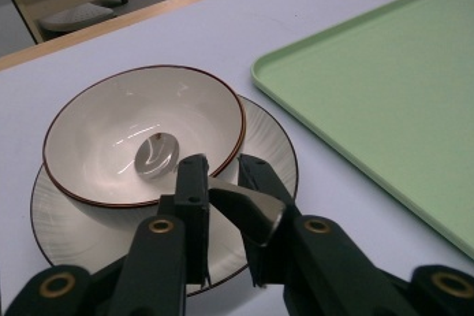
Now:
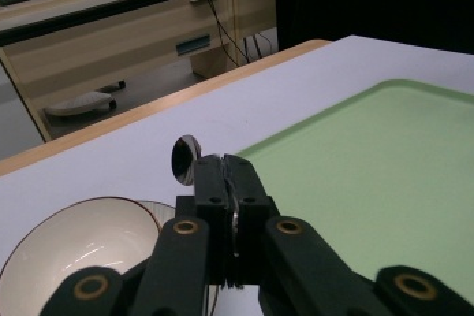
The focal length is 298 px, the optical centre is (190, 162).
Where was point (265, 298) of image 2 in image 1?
on the gripper
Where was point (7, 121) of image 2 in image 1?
[2, 29]
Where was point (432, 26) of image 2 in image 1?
out of view
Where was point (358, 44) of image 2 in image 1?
out of view
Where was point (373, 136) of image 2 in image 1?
[451, 31]
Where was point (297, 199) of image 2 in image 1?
[363, 93]
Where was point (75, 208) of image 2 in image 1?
[122, 77]
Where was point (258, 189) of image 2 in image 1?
on the gripper
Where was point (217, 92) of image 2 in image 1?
out of view
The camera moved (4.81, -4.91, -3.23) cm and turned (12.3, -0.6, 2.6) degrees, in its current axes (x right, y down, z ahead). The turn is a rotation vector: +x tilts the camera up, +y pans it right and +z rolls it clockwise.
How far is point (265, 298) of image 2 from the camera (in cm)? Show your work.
In image 1: it moves with the camera, so can't triangulate
Depth by eye ≈ 7.7 cm
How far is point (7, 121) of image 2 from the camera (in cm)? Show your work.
In image 1: (2, 29)
Lens distortion: small
Without the rotation = (2, 29) rotated by (-12.3, 0.6, -2.6) degrees = (14, 108)
Shift in y = 108 - 121 = -13 px
Pixels from centre = 108 - 162 = -54 px
Depth = (focal length * move down - pixels from centre * move ahead) / shift = (298 * (-4.91) - (-54) * (-3.23)) / (-13) = (-1463.18 - 174.42) / (-13) = -1637.6 / (-13) = 126.0 cm
